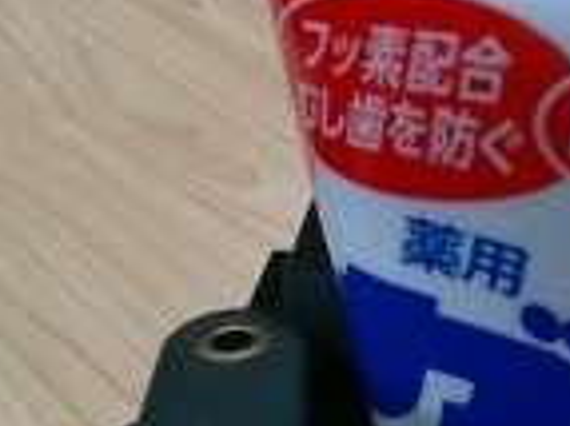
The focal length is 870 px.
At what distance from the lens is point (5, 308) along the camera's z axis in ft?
1.148

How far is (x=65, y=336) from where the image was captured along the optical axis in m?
0.337

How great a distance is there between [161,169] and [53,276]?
0.063 metres

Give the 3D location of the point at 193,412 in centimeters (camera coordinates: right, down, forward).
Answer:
(-0.7, 1.5, 7.0)

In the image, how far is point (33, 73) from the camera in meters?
0.442

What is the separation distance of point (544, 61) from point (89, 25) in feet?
1.436

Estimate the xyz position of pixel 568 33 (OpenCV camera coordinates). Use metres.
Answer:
(0.016, -0.010, 0.046)

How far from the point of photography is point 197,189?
0.376 meters

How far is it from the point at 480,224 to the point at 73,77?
40.1cm

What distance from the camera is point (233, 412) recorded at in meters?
0.069

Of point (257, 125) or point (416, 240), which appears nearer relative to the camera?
point (416, 240)

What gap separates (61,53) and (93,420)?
0.679 ft

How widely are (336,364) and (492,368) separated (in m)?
0.021

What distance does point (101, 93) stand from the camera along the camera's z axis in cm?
42.6

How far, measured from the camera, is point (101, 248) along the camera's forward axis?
1.187 feet

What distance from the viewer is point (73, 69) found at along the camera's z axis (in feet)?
1.440

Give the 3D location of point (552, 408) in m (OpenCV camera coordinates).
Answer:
(0.019, 0.014, 0.061)

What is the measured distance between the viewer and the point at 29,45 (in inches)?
17.96
